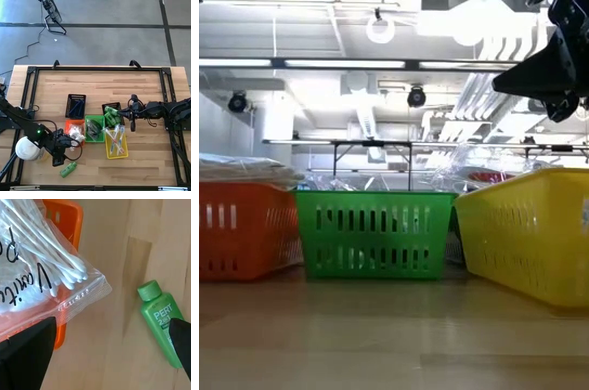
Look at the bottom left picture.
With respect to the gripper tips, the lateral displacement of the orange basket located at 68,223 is 1.3 inches left.
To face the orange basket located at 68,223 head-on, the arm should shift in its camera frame up.
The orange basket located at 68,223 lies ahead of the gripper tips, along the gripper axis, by 2.3 inches.
